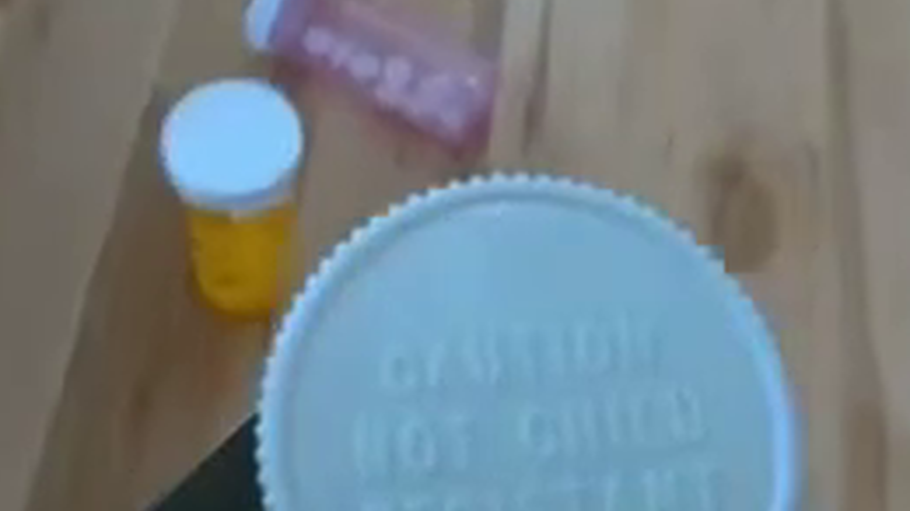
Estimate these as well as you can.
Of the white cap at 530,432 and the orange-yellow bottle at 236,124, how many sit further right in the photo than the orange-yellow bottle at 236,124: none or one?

one

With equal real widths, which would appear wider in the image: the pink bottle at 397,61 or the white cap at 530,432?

the white cap

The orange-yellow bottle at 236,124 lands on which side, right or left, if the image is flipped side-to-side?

right

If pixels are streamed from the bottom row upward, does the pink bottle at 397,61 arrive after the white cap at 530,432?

yes

